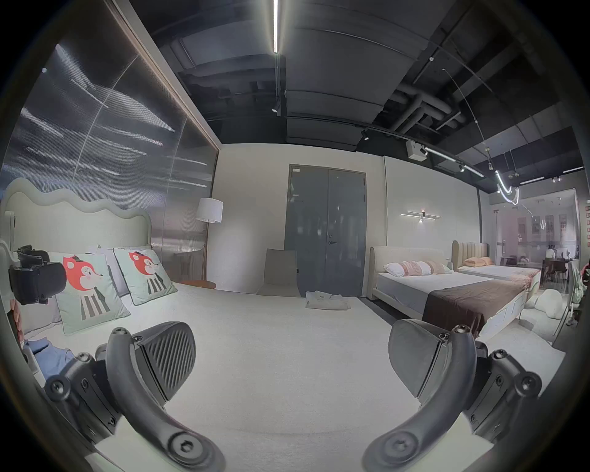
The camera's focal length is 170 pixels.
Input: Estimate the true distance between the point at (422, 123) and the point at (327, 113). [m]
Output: about 2.656 meters
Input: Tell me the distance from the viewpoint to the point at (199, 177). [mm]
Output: about 2395 millimeters
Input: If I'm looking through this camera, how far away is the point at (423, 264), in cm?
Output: about 247.4 centimeters
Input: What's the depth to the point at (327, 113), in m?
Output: about 2.074 meters
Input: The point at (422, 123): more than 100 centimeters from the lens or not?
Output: yes
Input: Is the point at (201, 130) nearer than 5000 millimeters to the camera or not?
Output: yes
